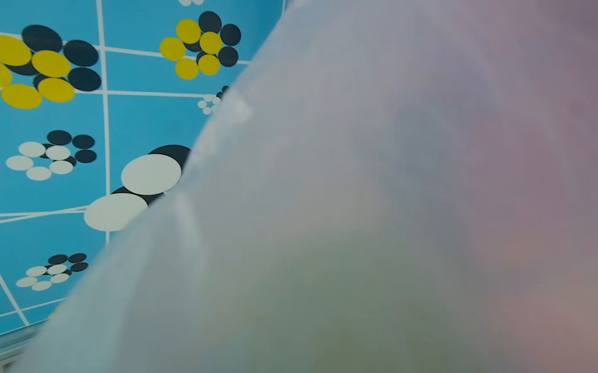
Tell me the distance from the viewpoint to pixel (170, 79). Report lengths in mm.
Roughly 430mm.

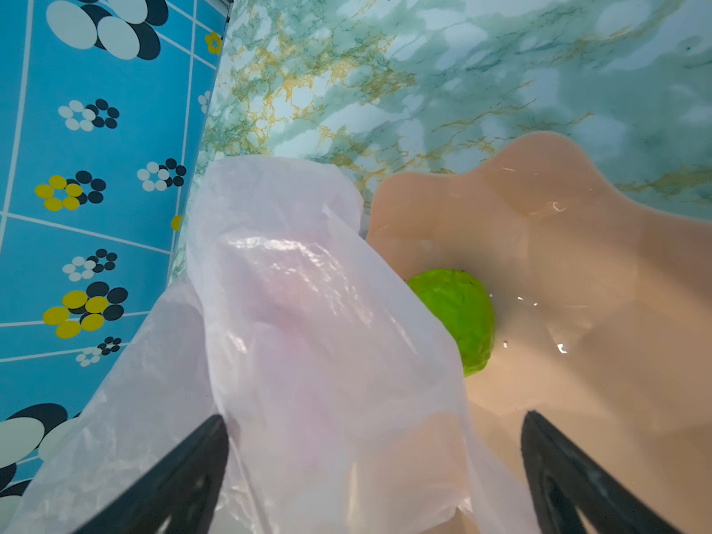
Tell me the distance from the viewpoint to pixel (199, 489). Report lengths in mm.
Roughly 86mm.

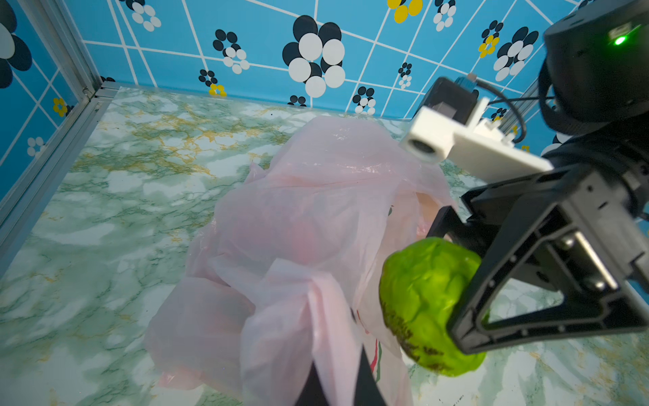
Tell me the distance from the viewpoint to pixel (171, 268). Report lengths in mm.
Roughly 299mm.

